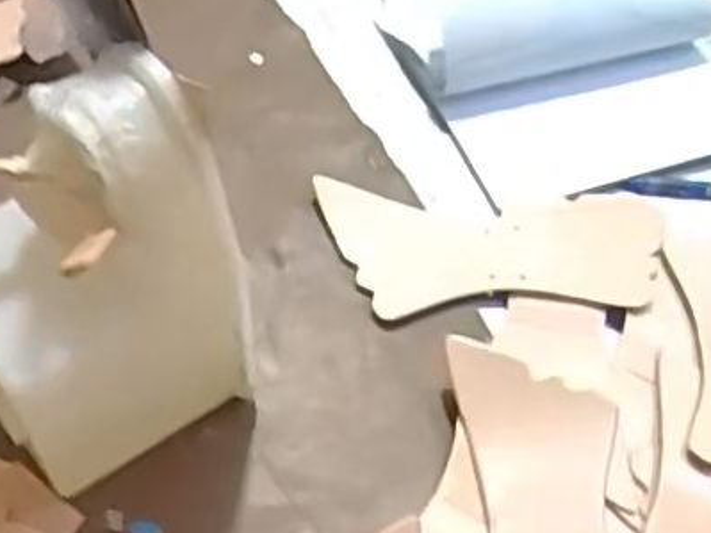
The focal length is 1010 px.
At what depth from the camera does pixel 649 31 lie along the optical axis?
70.1 cm

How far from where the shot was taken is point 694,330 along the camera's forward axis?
0.59 m

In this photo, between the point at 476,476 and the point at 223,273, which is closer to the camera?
the point at 223,273

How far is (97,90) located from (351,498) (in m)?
0.24

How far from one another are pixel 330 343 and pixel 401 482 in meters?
0.10

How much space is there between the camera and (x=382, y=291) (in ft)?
1.95

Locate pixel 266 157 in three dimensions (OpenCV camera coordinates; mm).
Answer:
(-56, -68, 637)

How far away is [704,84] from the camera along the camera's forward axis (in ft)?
2.33

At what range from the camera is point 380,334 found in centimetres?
58.5

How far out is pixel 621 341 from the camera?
582mm

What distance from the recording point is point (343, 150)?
66.4 cm

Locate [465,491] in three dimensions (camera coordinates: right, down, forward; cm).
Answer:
(5.7, 11.5, 51.6)

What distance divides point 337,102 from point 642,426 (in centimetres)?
30.6

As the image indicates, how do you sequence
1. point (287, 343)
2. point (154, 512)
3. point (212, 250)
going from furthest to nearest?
point (287, 343), point (154, 512), point (212, 250)

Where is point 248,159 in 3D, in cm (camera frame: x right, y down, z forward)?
(-6.7, -6.7, 63.4)

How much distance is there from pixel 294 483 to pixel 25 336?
0.546ft

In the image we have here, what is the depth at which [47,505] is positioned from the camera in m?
0.50

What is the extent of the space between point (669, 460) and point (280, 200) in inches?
10.77

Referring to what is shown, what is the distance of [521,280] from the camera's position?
23.69 inches

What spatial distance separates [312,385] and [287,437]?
36 millimetres

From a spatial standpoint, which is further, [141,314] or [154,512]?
[154,512]

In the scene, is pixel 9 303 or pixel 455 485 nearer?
pixel 9 303

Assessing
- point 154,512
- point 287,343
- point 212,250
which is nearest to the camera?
point 212,250
